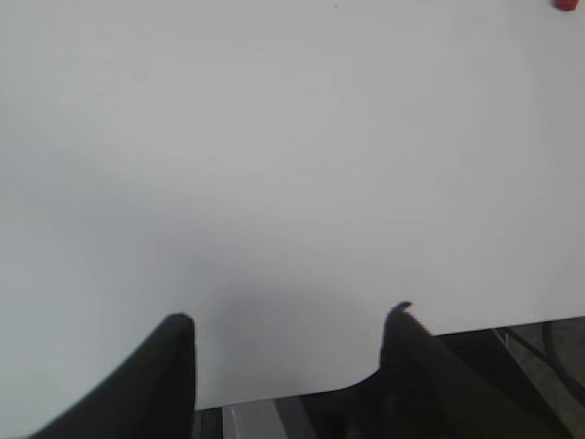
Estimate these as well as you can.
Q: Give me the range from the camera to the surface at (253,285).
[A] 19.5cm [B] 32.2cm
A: B
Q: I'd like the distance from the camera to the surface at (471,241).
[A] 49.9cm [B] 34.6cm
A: B
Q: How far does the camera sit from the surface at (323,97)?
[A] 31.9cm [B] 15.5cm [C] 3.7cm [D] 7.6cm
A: A
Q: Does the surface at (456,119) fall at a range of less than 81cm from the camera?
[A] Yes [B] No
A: A
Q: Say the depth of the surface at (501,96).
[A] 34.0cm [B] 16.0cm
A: A
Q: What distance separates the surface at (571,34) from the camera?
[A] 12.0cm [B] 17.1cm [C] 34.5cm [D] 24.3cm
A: C
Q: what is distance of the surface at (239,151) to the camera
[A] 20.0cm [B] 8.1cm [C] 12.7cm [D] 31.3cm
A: D
